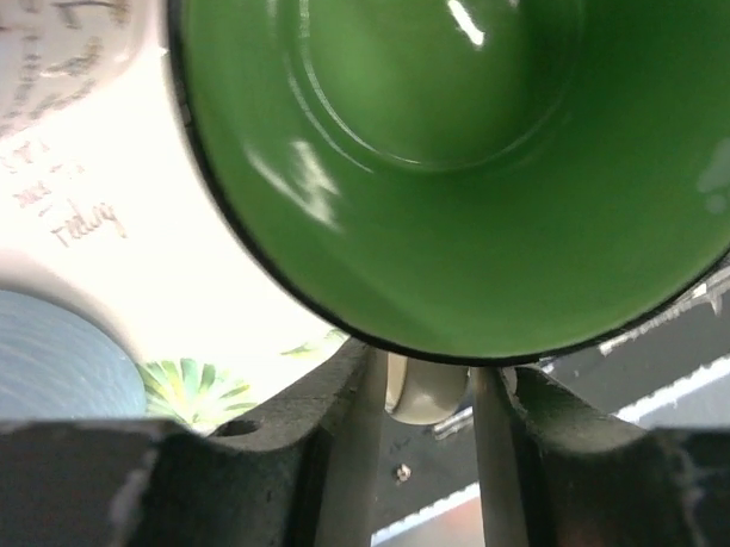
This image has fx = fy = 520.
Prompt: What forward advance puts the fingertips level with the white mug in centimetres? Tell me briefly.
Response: Close to 2.1 cm.

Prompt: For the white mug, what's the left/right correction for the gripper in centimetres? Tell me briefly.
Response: Roughly 8.0 cm left for the white mug.

